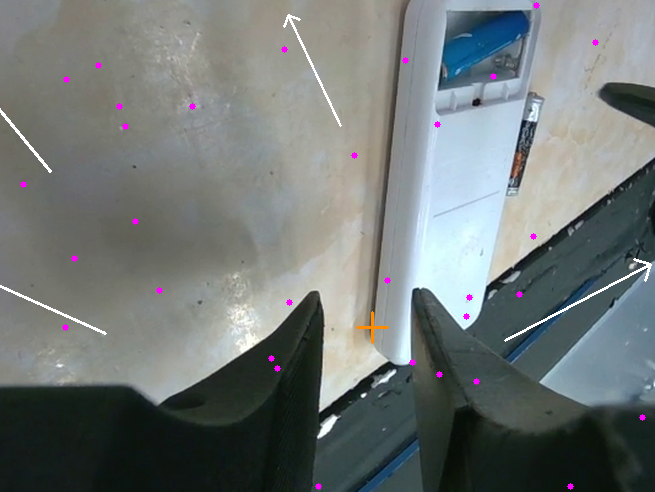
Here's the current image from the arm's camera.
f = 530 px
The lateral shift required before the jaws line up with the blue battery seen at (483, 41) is 3 cm right.
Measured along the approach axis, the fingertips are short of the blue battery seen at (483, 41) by 7 cm.
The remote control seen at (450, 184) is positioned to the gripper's right.
